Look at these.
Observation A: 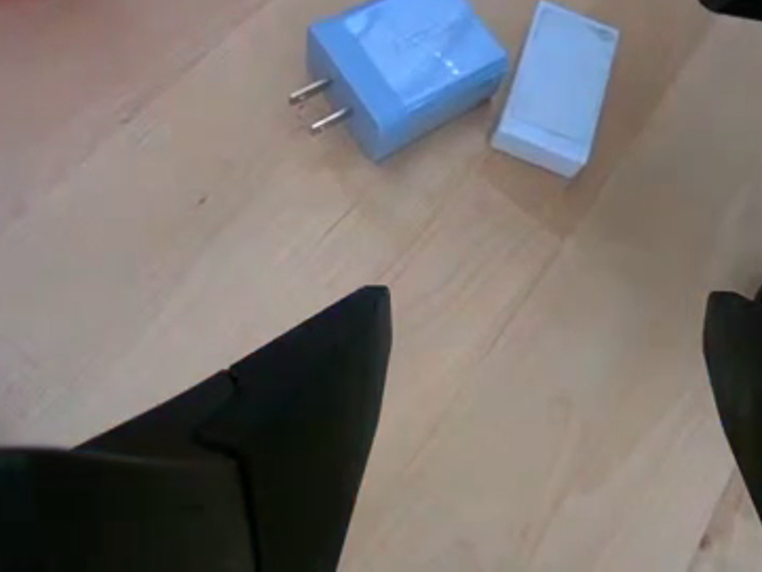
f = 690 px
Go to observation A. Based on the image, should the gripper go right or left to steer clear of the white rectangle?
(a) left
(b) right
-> (a) left
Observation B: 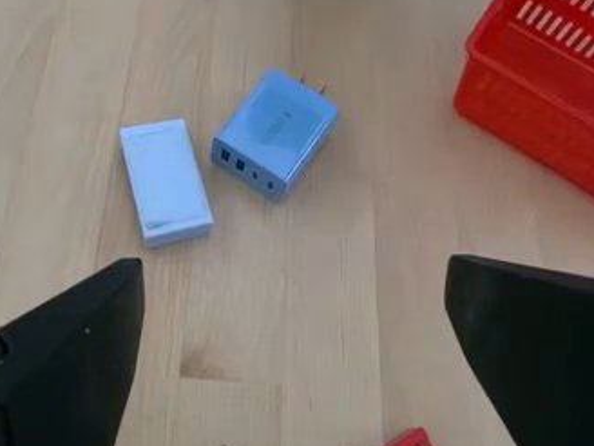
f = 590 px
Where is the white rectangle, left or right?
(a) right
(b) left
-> (b) left
